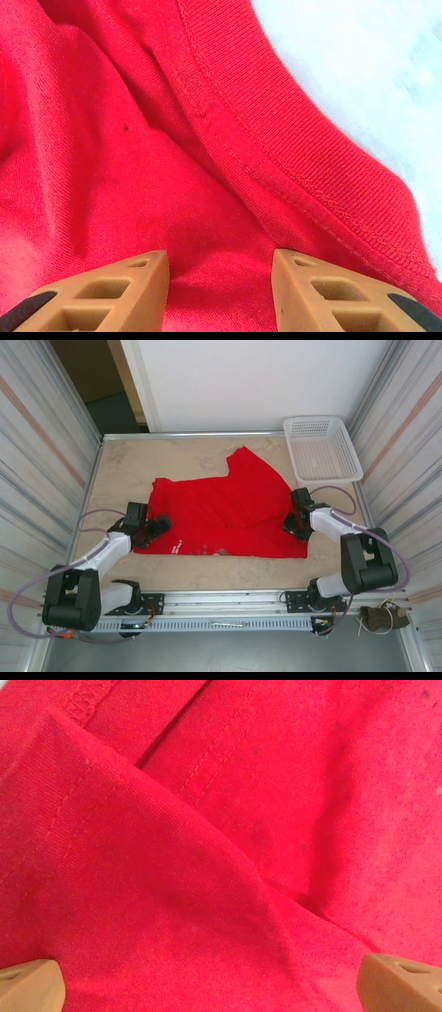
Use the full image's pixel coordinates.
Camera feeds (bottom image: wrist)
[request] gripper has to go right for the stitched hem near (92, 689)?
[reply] No.
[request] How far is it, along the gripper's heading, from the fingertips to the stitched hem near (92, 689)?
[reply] 3.0 cm.
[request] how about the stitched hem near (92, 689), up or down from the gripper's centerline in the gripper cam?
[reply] Up.
